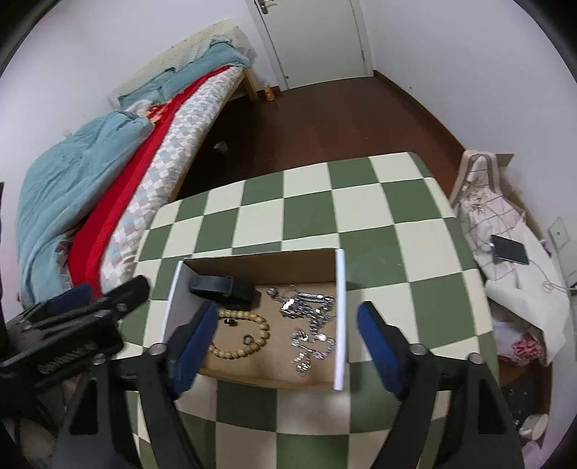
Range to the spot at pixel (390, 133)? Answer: 104.8 centimeters
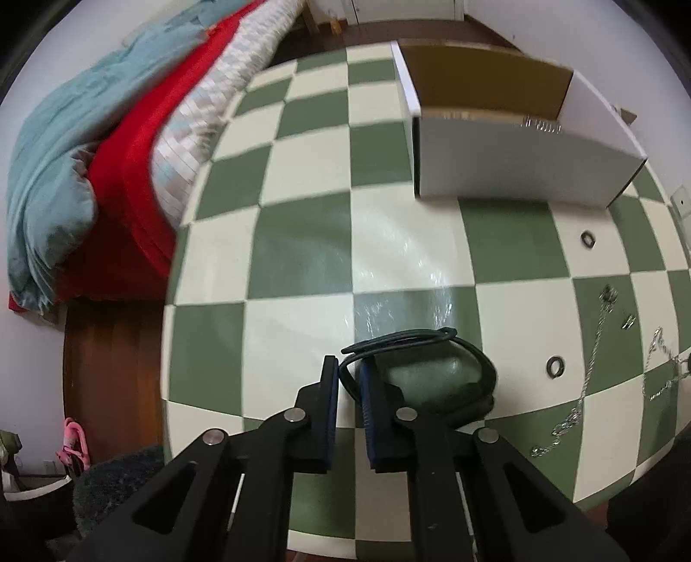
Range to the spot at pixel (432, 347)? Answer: 14.2 centimeters
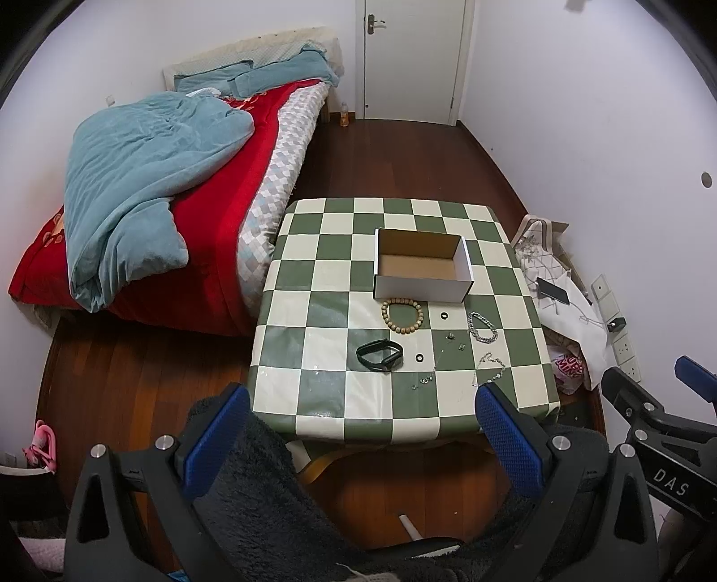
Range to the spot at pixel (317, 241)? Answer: 60.3 centimeters
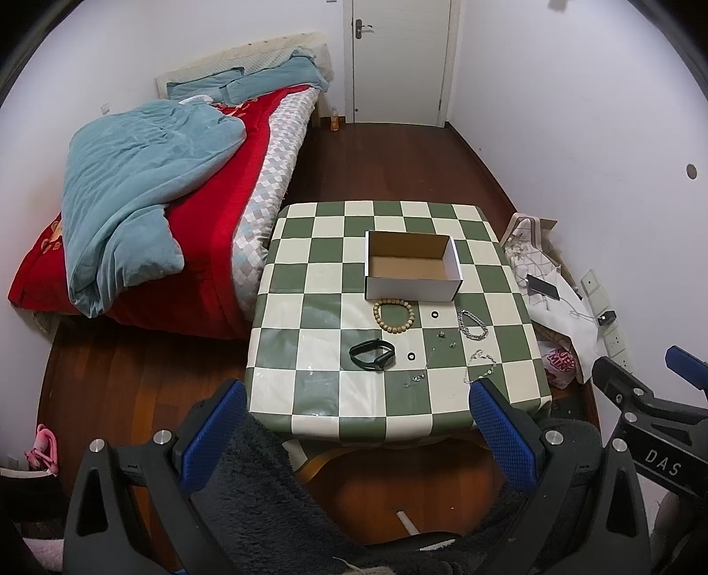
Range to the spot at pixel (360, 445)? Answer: 43.1 centimeters
